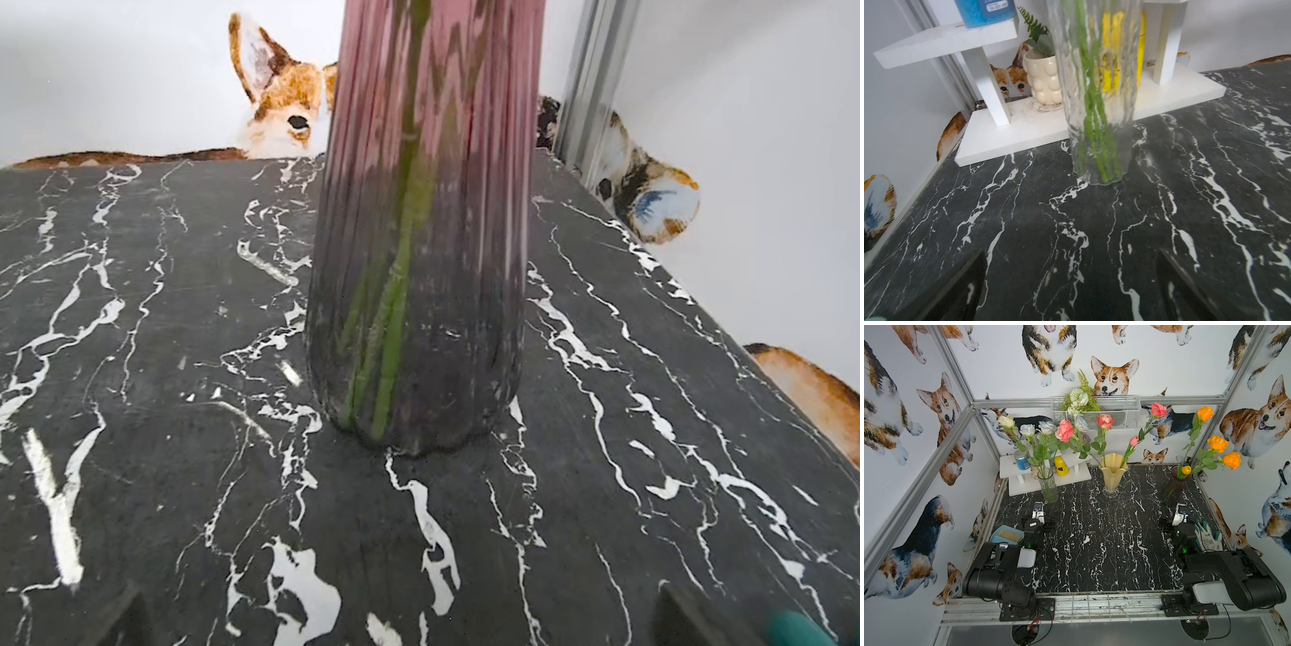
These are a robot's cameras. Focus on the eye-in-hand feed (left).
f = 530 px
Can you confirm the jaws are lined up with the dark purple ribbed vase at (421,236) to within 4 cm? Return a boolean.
True
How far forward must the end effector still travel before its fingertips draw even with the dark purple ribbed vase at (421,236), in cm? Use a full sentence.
The approach depth from the fingertips to the dark purple ribbed vase at (421,236) is about 11.0 cm.
